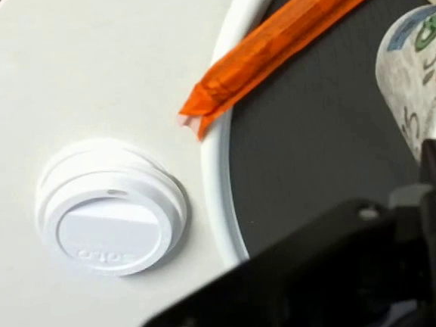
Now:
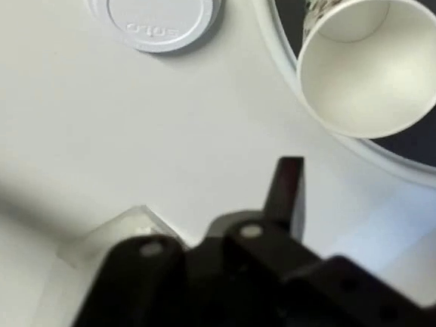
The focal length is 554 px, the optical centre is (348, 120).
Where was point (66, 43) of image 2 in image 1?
[23, 259]
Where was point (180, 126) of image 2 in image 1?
out of view
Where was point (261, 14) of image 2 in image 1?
[221, 244]
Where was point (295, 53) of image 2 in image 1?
hidden
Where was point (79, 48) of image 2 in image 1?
[36, 264]
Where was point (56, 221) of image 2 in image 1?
out of view
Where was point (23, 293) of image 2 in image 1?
out of view
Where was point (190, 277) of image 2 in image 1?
on the gripper
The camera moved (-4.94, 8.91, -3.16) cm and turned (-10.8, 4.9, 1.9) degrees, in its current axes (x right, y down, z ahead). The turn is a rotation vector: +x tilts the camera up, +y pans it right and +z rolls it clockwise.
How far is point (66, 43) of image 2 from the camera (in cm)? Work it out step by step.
Match in image 1: (23, 259)
Lens distortion: small
Without the rotation = (23, 259) rotated by (10.8, -4.9, -1.9) degrees = (-29, 168)
Parallax in y = 168 - 43 = 125 px
Pixels from centre = 168 - 120 = 48 px
Depth = (focal length · move down - pixels from centre · move ahead) / parallax = (554 · 8.91 - 48 · (-3.16)) / 125 = (4936.14 - (-151.68)) / 125 = 5087.82 / 125 = 40.7 cm
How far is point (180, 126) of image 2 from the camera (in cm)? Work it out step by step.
Match in image 1: out of view, so can't triangulate
Depth ≈ 46.1 cm
